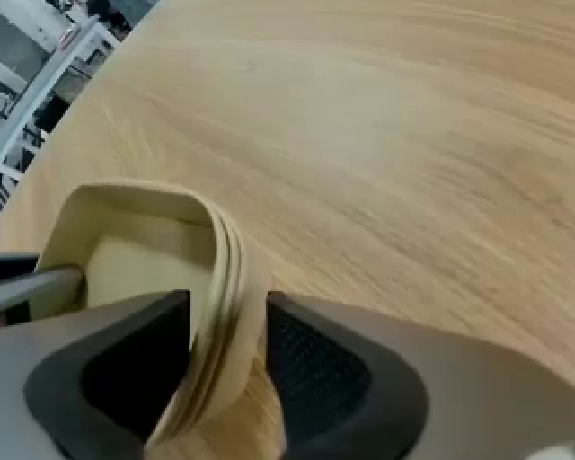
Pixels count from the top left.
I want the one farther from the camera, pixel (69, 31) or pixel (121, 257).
Pixel (69, 31) is deeper.
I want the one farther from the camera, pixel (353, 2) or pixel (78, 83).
Pixel (78, 83) is deeper.
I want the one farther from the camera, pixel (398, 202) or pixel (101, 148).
Pixel (101, 148) is deeper.
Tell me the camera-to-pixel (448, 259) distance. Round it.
Estimated at 12 centimeters.
